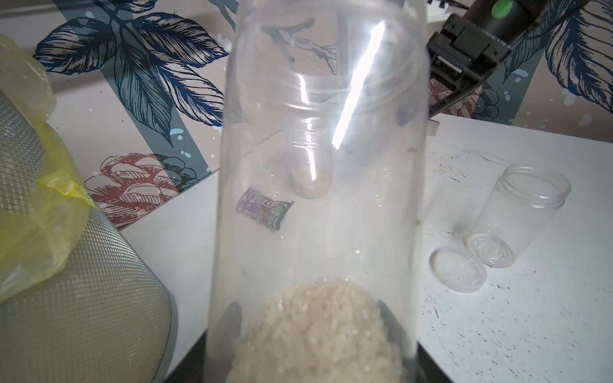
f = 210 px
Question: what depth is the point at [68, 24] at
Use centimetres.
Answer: Around 33.2 cm.

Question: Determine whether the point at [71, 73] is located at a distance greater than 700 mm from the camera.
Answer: no

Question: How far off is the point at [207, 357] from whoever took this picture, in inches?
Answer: Close to 2.6 in.

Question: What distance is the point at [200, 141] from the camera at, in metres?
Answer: Its depth is about 0.530 m.

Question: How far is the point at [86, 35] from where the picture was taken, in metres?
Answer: Its depth is about 0.348 m.

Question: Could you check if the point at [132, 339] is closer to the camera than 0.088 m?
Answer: no

